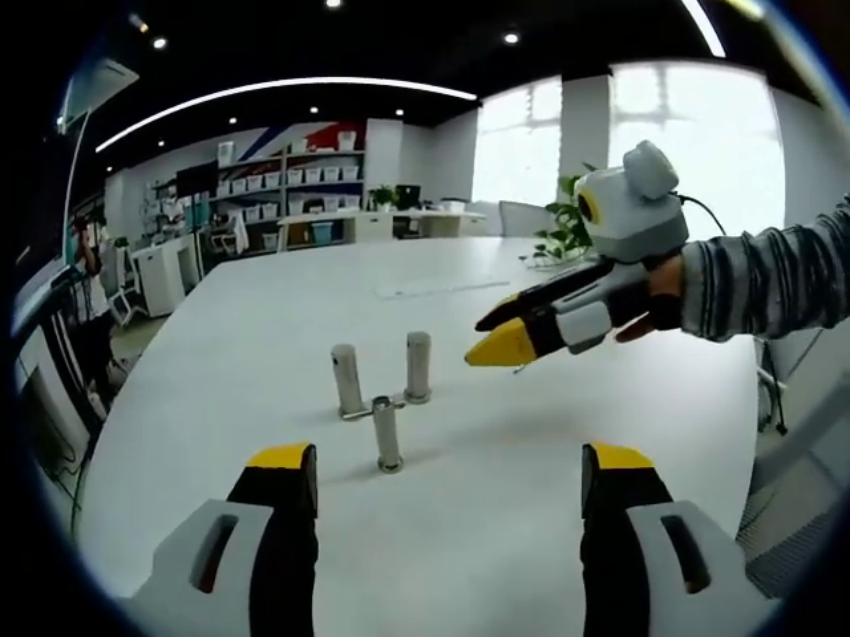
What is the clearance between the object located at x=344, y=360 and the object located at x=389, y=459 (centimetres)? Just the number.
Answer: 5.3
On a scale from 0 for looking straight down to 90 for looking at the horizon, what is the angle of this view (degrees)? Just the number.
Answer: 65
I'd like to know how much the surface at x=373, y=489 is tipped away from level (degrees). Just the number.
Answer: 0
